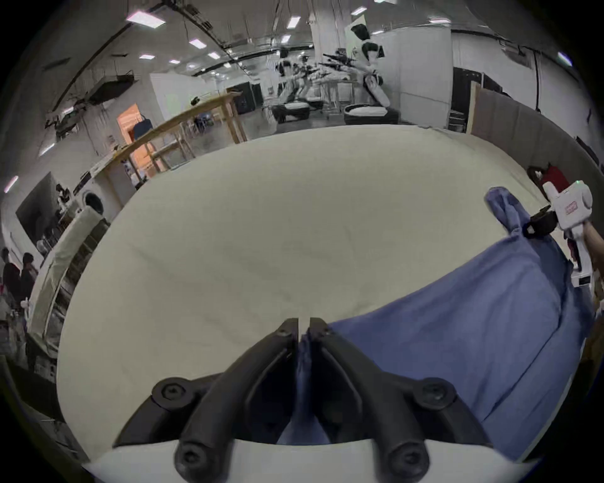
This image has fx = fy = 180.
Query: Is point (260, 228) in excess of 62 cm from the lens? Reply YES or NO.
Result: NO
Query: Tell me whether point (320, 86) is closer to the camera than point (355, 223). Reply YES or NO.
Result: NO
Query: How far does point (320, 86) sit from point (431, 225)? Use a full sentence.
Result: Going straight from point (431, 225) to point (320, 86) covers 477 cm.
